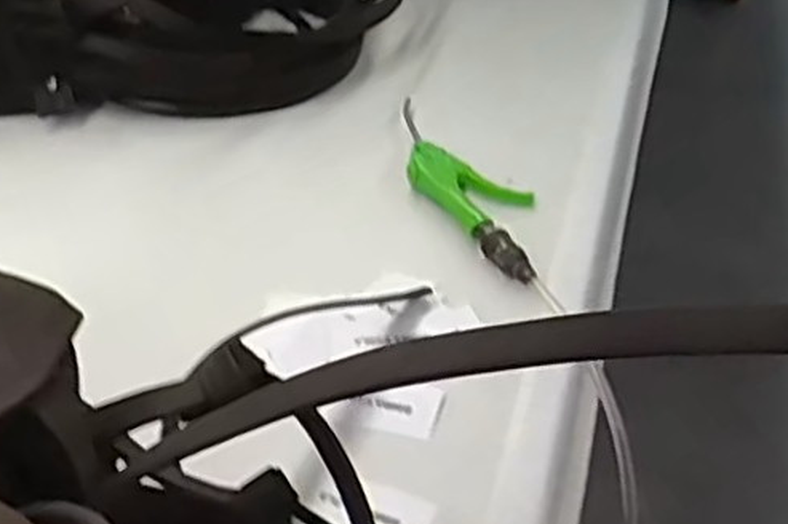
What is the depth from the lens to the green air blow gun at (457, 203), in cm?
76.6
